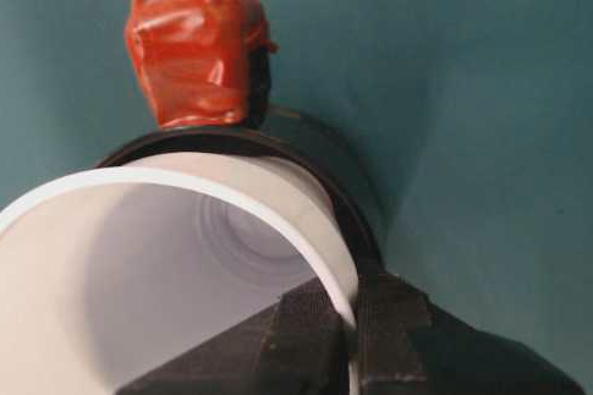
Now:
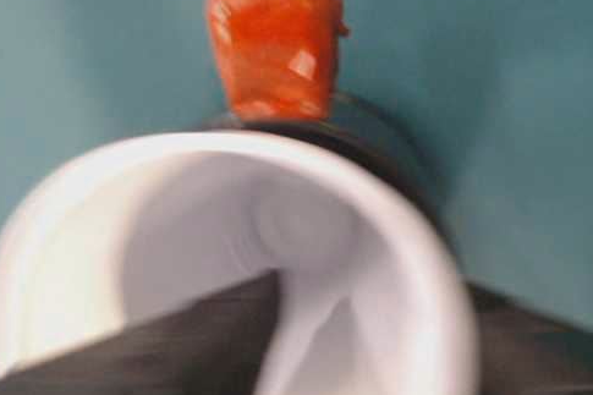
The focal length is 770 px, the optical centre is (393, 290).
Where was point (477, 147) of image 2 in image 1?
[421, 160]
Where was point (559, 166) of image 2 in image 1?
[500, 178]
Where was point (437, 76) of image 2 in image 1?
[380, 92]
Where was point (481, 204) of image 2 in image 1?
[426, 215]
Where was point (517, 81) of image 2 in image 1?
[458, 96]
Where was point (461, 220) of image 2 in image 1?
[407, 231]
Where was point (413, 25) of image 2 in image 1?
[357, 44]
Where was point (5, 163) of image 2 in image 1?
out of view
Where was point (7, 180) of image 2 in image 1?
out of view
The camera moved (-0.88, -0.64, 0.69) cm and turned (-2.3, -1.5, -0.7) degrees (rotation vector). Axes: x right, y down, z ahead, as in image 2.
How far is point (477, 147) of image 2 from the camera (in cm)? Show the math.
Match in image 1: (421, 160)
Lens distortion: small
Without the rotation = (421, 160) rotated by (2.3, 1.5, 0.7) degrees = (443, 128)
Parallax in x = 443 - 477 = -34 px
Pixels from centre = 443 - 393 = 50 px
Depth = (focal length * move right - pixels from centre * move ahead) / parallax = (770 * (-0.88) - 50 * 0.69) / (-34) = (-677.6 - 34.5) / (-34) = -712.1 / (-34) = 20.9 cm
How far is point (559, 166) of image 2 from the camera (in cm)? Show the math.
Match in image 1: (500, 178)
Lens distortion: small
Without the rotation = (500, 178) rotated by (2.3, 1.5, 0.7) degrees = (523, 147)
Parallax in x = 523 - 559 = -36 px
Pixels from centre = 523 - 393 = 130 px
Depth = (focal length * move right - pixels from centre * move ahead) / parallax = (770 * (-0.88) - 130 * 0.69) / (-36) = (-677.6 - 89.7) / (-36) = -767.3 / (-36) = 21.3 cm
